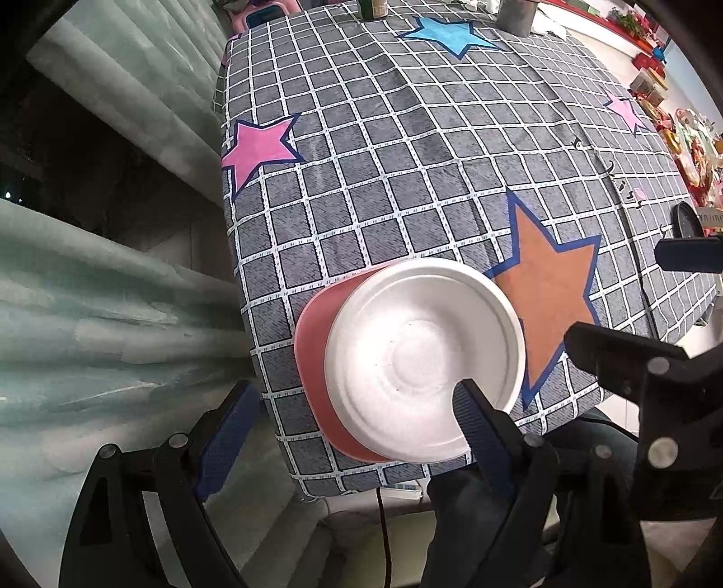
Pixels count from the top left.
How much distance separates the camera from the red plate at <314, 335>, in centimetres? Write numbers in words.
twenty centimetres
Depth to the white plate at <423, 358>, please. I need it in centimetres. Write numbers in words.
twenty-one centimetres
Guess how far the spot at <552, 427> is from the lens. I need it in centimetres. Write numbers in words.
twenty-one centimetres
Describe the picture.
A white bowl sits on a pink dish on a table covered with a gray grid-patterned cloth with colorful stars, with pale green curtains to the left and black gripper parts in the foreground.
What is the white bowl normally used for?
Holding food
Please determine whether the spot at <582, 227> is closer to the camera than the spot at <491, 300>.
no
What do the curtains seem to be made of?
Fabric
